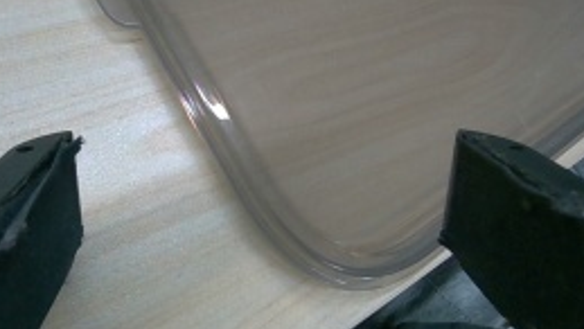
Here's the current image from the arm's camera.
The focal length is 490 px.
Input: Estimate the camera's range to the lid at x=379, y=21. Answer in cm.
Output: 19.1 cm
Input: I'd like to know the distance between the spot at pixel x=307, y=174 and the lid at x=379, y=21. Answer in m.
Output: 0.077 m
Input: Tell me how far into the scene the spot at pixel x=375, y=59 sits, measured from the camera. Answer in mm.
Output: 182 mm
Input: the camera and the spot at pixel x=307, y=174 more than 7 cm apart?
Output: yes
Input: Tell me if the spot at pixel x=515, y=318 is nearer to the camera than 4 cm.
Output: no
